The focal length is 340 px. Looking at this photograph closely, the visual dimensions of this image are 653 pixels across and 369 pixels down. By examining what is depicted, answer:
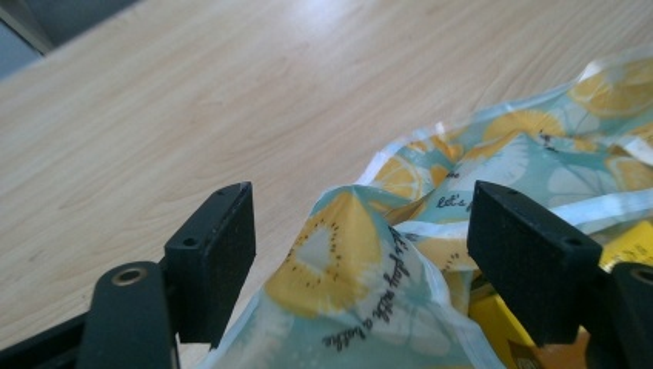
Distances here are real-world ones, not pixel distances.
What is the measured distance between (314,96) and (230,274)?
0.749ft

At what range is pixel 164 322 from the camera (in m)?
0.054

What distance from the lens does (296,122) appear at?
0.279 metres

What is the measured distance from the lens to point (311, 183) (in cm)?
25.4

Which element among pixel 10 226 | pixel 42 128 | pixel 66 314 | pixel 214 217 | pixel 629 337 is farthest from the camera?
pixel 42 128

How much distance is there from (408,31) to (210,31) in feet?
0.644

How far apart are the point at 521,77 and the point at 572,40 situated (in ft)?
0.205

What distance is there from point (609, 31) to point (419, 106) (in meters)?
0.181

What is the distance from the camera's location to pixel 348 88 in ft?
0.947

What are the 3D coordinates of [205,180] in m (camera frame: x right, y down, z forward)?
(-0.096, -0.003, 0.265)

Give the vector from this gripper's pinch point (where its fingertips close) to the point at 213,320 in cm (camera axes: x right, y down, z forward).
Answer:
(-3.5, 2.3, -4.0)

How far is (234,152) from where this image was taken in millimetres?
273

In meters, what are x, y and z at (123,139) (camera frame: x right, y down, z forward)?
(-0.178, -0.040, 0.292)

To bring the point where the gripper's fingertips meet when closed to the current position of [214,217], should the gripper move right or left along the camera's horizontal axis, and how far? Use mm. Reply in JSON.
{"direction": "left", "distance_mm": 36}

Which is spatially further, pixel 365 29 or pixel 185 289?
pixel 365 29

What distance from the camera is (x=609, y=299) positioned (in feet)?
0.192

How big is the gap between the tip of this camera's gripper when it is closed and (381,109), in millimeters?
180

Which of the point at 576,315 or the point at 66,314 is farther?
the point at 66,314

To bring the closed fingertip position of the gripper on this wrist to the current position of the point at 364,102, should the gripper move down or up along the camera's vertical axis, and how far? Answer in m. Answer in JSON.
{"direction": "up", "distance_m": 0.077}

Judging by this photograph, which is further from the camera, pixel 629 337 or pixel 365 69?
pixel 365 69

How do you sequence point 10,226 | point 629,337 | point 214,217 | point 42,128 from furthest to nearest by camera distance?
point 42,128 > point 10,226 > point 214,217 > point 629,337

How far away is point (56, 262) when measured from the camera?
0.249 metres

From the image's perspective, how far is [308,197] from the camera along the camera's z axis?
0.250 m

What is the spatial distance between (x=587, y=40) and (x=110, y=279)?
0.373m

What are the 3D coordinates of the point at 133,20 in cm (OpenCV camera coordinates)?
(-20.8, -17.7, 35.6)

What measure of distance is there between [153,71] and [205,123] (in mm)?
91

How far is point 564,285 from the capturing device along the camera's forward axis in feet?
0.211
